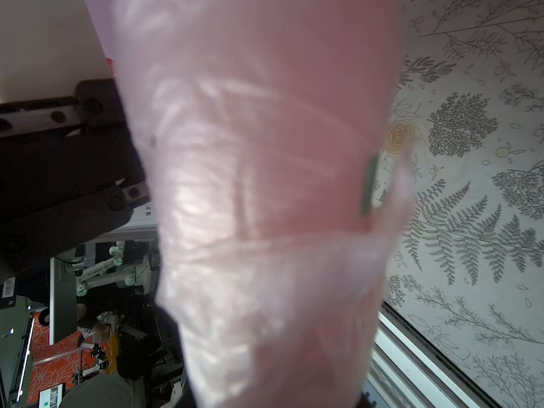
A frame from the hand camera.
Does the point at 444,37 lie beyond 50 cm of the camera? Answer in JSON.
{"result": false}
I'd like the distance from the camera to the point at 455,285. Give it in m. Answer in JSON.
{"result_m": 0.247}
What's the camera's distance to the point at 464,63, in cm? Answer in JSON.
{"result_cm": 23.9}
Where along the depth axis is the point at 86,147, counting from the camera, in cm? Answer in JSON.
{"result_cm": 10.2}
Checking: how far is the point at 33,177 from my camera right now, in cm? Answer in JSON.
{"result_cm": 9.0}
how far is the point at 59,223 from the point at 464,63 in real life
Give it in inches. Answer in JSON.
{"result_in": 14.1}
